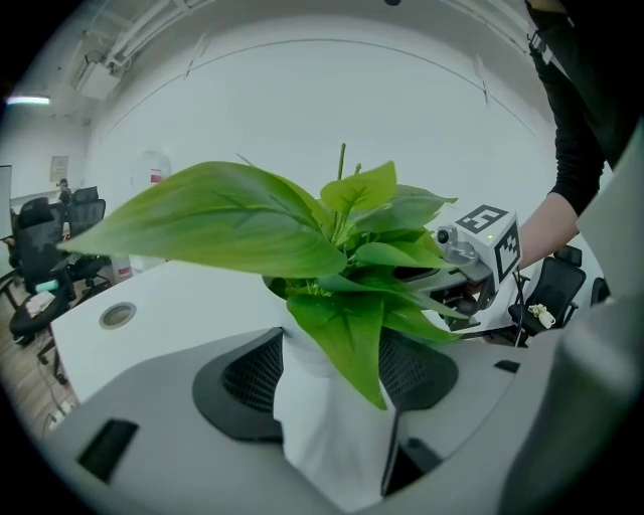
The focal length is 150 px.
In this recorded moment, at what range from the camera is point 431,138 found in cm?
66.2

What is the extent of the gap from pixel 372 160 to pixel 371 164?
0.024 m

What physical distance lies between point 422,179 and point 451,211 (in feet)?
0.961

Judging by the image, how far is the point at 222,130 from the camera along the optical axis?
2.353ft

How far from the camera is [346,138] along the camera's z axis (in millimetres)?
718

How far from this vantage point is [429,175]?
0.738 meters

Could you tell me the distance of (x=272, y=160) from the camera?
779 millimetres

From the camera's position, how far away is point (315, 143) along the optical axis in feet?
2.421

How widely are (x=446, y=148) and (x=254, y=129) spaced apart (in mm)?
1188

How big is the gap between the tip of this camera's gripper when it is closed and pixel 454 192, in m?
1.137

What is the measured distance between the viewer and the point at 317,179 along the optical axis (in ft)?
2.630

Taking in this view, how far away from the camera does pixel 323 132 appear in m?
0.715

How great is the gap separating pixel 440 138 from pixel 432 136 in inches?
2.36

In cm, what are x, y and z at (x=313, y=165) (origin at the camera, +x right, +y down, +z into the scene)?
(-5.7, -50.8, 77.9)

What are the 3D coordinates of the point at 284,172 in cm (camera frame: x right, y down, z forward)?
(-22.7, -48.2, 79.9)

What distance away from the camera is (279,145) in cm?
74.9

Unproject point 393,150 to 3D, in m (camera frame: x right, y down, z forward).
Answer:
(0.399, -0.600, 0.716)

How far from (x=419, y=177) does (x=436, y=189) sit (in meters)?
0.137

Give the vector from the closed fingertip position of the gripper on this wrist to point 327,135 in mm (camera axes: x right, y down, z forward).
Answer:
(14, -729, 609)

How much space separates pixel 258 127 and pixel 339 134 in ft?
1.627
